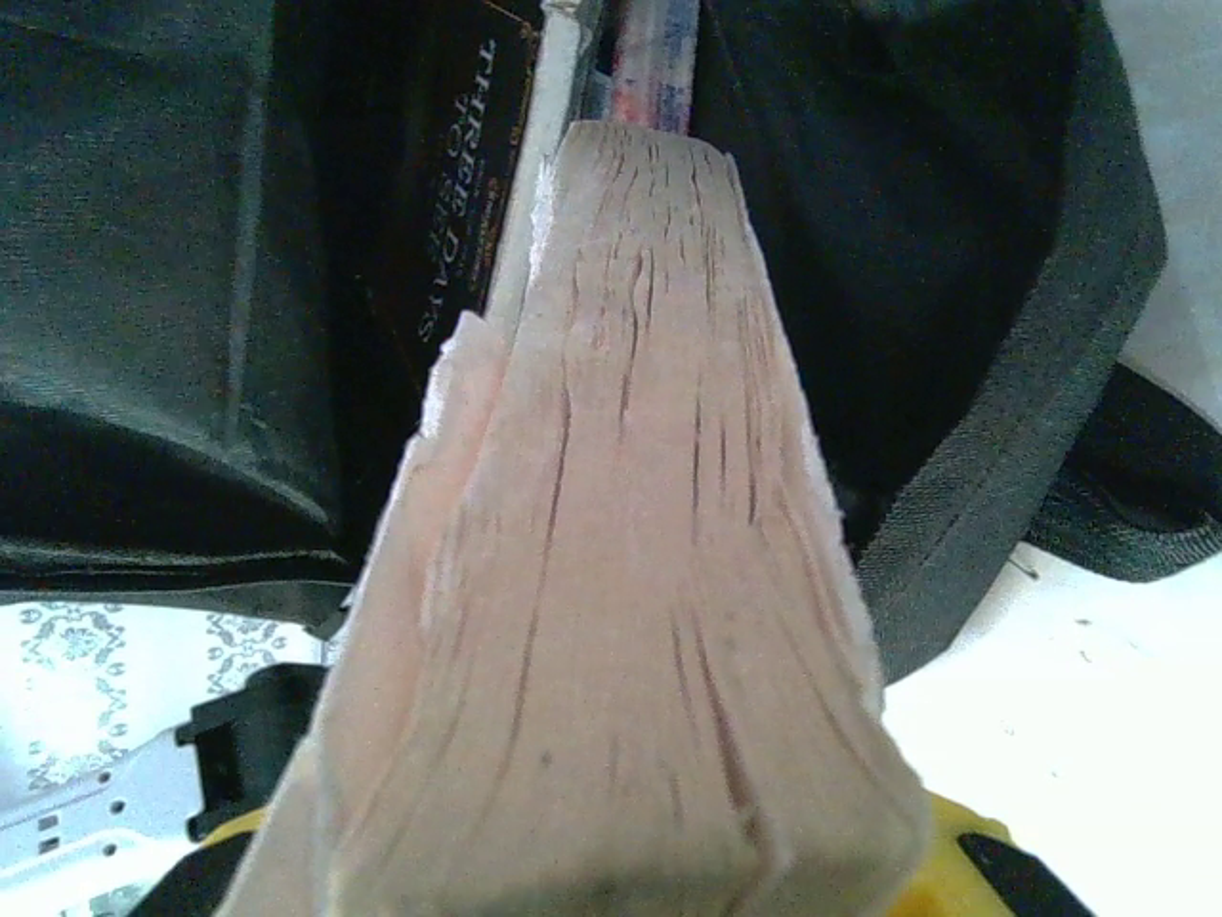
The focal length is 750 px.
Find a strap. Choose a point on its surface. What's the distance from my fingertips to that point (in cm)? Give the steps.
Where the fingertips would meet: pixel (616, 750), depth ≈ 9.3 cm
Strap: pixel (1131, 511), depth ≈ 17.3 cm
Ahead = object depth − fingertip depth = 17.3 − 9.3 = 8.0 cm
Right of the fingertips ≈ 12.0 cm
Down from the fingertips ≈ -2.5 cm
Straight-line distance = √(ahead² + right² + down²) = √(8.0² + 12.0² + (-2.5)²) = 14.6 cm
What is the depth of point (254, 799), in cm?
35.8
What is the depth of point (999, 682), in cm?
20.5
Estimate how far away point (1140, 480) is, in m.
0.171
